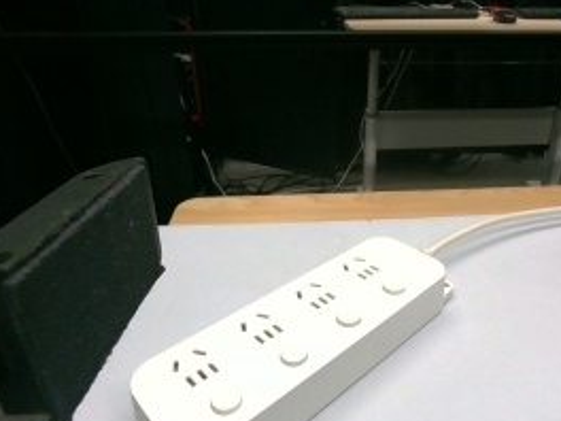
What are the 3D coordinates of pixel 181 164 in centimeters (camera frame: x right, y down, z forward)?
(-32.3, -15.3, 159.1)

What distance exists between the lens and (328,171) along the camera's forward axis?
2.10m

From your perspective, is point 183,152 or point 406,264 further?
point 183,152

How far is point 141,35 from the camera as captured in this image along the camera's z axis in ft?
3.39

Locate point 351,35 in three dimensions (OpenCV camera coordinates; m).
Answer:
(0.161, -0.396, 1.019)

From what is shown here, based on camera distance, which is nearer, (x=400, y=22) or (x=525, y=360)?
(x=525, y=360)

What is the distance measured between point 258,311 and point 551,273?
0.23 m

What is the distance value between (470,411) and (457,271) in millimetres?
134

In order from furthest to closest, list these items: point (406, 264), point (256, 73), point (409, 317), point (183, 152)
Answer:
point (256, 73)
point (183, 152)
point (406, 264)
point (409, 317)

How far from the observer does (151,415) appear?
0.719ft

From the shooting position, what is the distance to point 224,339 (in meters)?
0.26

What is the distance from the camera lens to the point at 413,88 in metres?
2.19

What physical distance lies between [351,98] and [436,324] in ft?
6.34

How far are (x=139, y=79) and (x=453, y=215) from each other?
1.20 meters

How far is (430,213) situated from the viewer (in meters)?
0.46

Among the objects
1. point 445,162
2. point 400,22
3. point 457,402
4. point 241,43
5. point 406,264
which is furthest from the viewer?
point 445,162

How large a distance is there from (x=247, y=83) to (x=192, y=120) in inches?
11.67

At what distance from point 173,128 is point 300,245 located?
122.2cm

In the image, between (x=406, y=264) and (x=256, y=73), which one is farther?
(x=256, y=73)

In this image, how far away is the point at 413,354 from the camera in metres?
0.28

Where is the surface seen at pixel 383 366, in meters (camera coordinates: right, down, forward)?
(0.062, 0.094, 0.274)

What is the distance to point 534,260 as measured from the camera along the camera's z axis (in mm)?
358

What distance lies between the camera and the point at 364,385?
263mm
